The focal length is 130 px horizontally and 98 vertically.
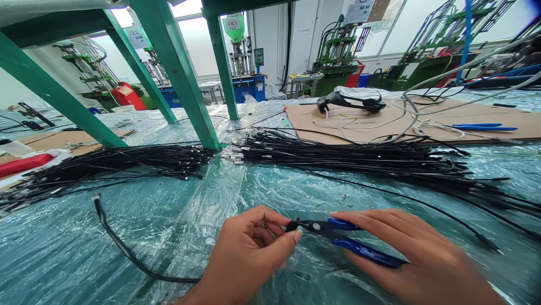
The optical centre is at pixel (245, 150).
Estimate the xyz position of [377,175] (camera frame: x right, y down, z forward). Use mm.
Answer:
(296, 75, 297)

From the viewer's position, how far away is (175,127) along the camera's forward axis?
0.72m

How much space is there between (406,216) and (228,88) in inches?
26.58

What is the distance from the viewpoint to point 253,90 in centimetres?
290.0

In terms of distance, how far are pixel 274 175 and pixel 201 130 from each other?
0.26 metres

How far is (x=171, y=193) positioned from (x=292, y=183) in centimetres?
28.3

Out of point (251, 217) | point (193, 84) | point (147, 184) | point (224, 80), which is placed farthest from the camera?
point (224, 80)

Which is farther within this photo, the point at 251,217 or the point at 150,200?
the point at 150,200

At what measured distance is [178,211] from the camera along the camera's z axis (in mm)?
267

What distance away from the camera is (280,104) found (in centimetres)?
89.1

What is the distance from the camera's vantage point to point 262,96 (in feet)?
9.36

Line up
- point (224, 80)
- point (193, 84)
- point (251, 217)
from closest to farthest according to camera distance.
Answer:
point (251, 217) < point (193, 84) < point (224, 80)

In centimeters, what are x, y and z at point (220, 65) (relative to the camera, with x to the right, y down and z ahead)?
(-10.2, -43.7, 51.4)

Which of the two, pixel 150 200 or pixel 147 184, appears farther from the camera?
pixel 147 184

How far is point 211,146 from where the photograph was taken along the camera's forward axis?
0.41m

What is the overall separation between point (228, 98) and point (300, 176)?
54.1 cm

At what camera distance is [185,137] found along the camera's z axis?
594 mm

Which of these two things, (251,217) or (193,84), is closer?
(251,217)

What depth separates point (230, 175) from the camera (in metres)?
0.35

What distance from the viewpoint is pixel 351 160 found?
332mm

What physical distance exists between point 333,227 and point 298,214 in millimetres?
98

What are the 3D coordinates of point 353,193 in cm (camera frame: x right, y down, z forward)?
(21.2, 11.4, 26.2)

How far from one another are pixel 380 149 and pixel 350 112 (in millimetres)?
405
